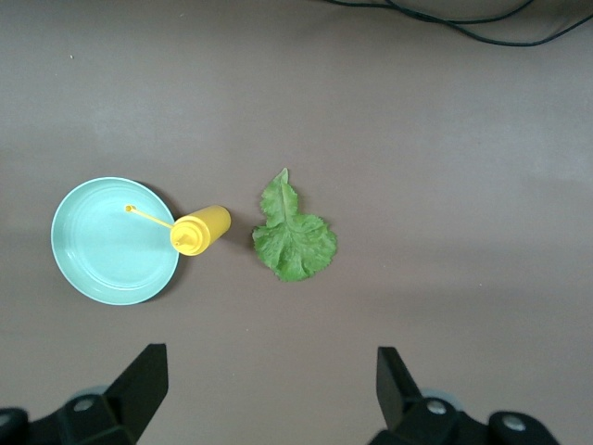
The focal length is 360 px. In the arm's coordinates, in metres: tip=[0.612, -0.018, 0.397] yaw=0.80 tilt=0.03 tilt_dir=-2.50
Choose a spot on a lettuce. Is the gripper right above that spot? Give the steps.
Lettuce: pixel (295, 235)
Spot straight below the gripper: (296, 234)
Gap right in the image ≈ -0.002 m
Gap up in the image ≈ -0.002 m
Image right, in the arm's axes = (cos(yaw), sin(yaw)) = (cos(0.80), sin(0.80)) = (0.697, 0.717)
Image up, in the arm's axes = (-sin(yaw), cos(yaw)) = (-0.717, 0.697)
Move = gap right * image right + gap up * image up = -0.002 * (0.697, 0.717) + (-0.002) * (-0.717, 0.697) = (0.000, -0.003) m
New position = tip + move = (0.612, -0.018) + (0.000, -0.003) = (0.612, -0.021) m
Distance to move = sqrt(0.000^2 + (-0.003)^2) = 0.003 m
Lined up (within 0.02 m)? 0.003 < 0.02, so yes
